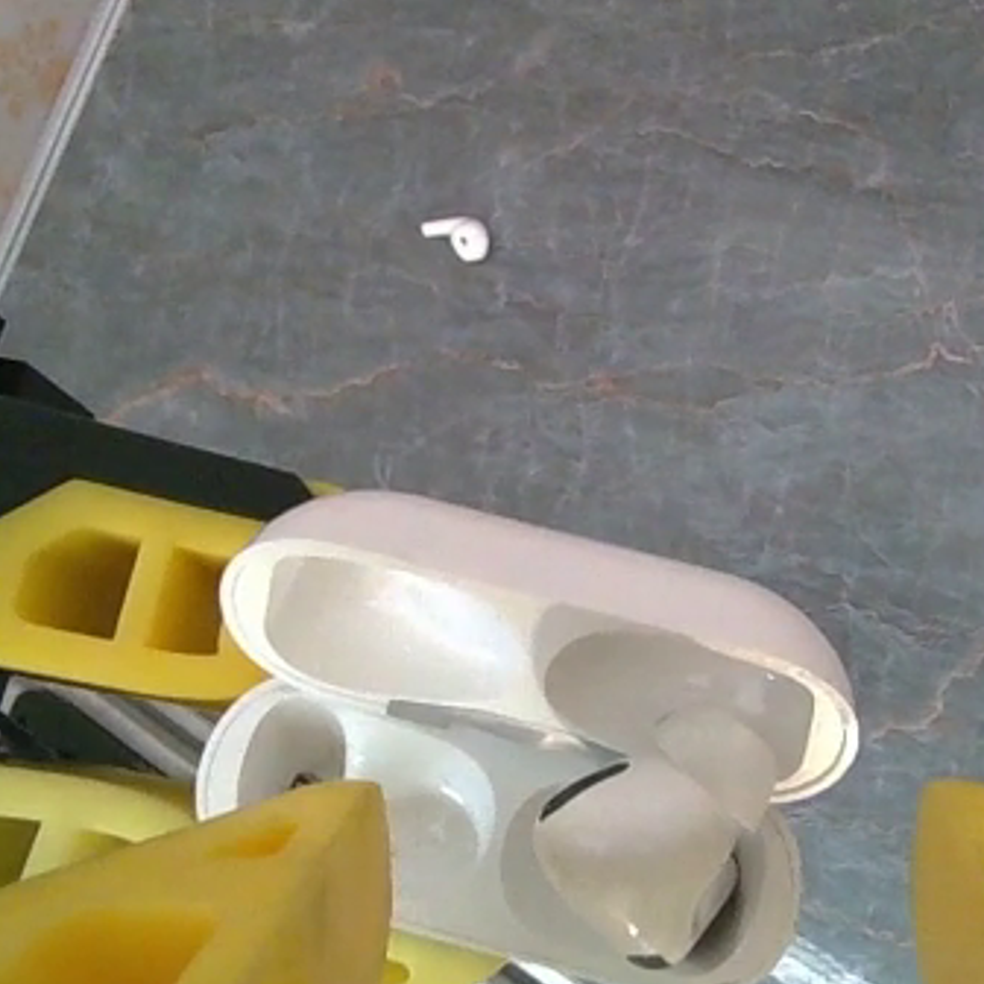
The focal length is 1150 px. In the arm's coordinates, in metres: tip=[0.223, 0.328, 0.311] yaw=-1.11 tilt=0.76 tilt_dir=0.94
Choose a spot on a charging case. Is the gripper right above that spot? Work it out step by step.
Charging case: at (464, 660)
Spot straight below the gripper: (679, 823)
Error right in the image ≈ -0.022 m
Error up in the image ≈ 0.014 m
Image right, in the arm's axes = (cos(yaw), sin(yaw)) = (cos(-1.11), sin(-1.11)) = (0.445, -0.896)
Image up, in the arm's axes = (-sin(yaw), cos(yaw)) = (0.896, 0.445)
Move = error right × image right + error up × image up = -0.022 × (0.445, -0.896) + 0.014 × (0.896, 0.445) = (0.003, 0.026) m
Target = tip + move = (0.223, 0.328) + (0.003, 0.026) = (0.226, 0.354) m
Distance to move = √(0.003² + 0.026²) = 0.026 m
Lined up (within 0.02 m)? 0.026 ≥ 0.02, so no
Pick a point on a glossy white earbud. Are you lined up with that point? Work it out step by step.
Glossy white earbud: at (470, 238)
Spot straight below the gripper: (679, 823)
Error right in the image ≈ -0.202 m
Error up in the image ≈ 0.174 m
Image right, in the arm's axes = (cos(yaw), sin(yaw)) = (cos(-1.11), sin(-1.11)) = (0.445, -0.896)
Image up, in the arm's axes = (-sin(yaw), cos(yaw)) = (0.896, 0.445)
Move = error right × image right + error up × image up = -0.202 × (0.445, -0.896) + 0.174 × (0.896, 0.445) = (0.066, 0.258) m
Target = tip + move = (0.223, 0.328) + (0.066, 0.258) = (0.289, 0.586) m
Distance to move = √(0.066² + 0.258²) = 0.266 m
Lined up (within 0.02 m)? 0.266 ≥ 0.02, so no
